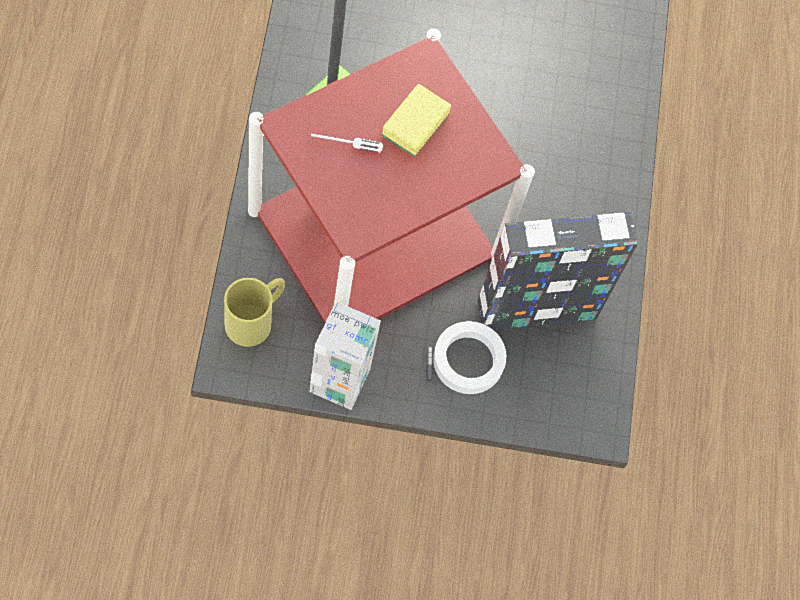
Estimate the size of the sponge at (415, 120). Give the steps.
Physical span: about 9.2 cm
Edge pixels: (396, 145), (435, 96)
Span in the image = sqrt((435 - 396)^2 + (145 - 96)^2) = 63 px
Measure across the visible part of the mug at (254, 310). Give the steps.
Physical span: about 10.4 cm
Edge pixels: (254, 279), (254, 345)
Span in the image = 345 - 279 = 66 px
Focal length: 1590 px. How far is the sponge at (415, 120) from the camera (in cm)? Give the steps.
Depth = focal length * physical span / span in the image = 1590 * 9.2 / 63 = 232.2 cm
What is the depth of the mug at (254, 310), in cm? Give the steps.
Depth = focal length * physical span / span in the image = 1590 * 10.4 / 66 = 250.5 cm
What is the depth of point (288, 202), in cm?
250.7
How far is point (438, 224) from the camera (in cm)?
251.6
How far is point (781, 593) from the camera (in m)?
3.263
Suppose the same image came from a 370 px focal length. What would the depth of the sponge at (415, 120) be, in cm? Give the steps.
Depth = focal length * physical span / span in the image = 370 * 9.2 / 63 = 54.0 cm
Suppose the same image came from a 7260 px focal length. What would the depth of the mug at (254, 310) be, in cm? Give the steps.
Depth = focal length * physical span / span in the image = 7260 * 10.4 / 66 = 1144.0 cm
